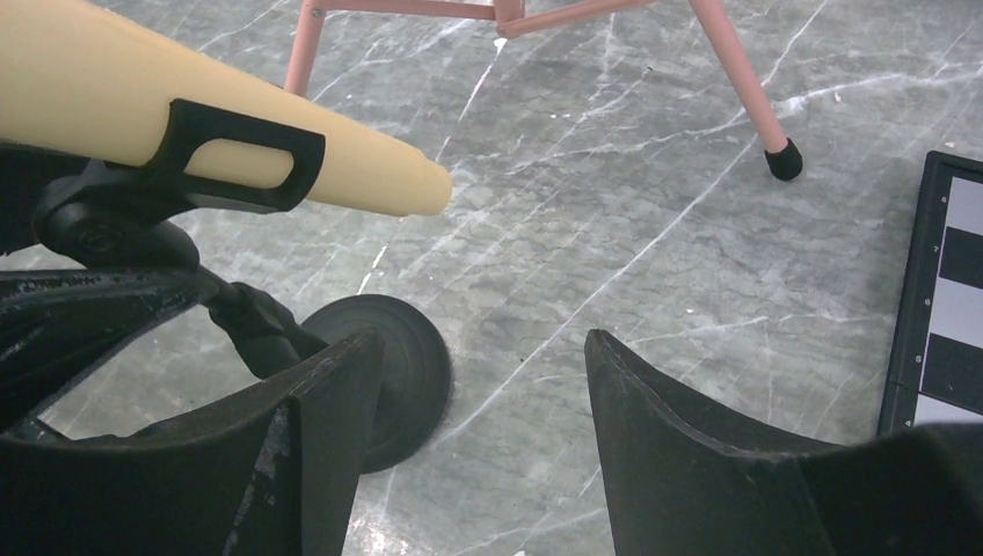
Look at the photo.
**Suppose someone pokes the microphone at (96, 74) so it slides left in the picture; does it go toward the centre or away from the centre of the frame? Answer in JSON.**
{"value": "away from the centre"}

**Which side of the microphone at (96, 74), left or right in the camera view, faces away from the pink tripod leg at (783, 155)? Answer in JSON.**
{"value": "left"}

